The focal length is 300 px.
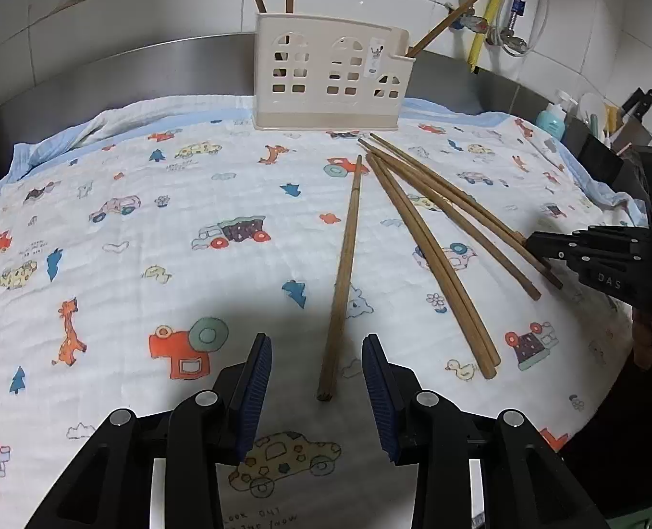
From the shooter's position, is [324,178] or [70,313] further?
[324,178]

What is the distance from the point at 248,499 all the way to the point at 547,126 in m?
0.723

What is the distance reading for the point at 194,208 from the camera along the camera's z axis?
21.1 centimetres

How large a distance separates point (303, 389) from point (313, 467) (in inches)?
1.55

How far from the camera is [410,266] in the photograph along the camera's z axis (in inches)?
7.88

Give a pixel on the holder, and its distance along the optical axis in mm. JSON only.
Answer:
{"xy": [330, 79], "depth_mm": 288}

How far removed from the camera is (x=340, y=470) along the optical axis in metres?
0.109

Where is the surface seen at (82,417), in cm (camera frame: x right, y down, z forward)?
(-12.5, 7.9, 9.8)

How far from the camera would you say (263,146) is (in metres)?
0.288

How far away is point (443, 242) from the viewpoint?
0.221 meters

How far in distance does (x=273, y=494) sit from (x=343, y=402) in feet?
0.186

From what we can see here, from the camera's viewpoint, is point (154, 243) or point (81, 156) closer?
point (154, 243)

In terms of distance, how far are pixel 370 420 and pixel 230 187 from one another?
8.00 inches

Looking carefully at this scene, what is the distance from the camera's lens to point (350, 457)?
114 mm

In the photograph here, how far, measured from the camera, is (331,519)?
0.092 meters

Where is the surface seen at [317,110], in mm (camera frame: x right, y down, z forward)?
(-9, -182, 315)

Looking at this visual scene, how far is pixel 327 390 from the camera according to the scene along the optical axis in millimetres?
135

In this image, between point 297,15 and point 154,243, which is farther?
point 297,15
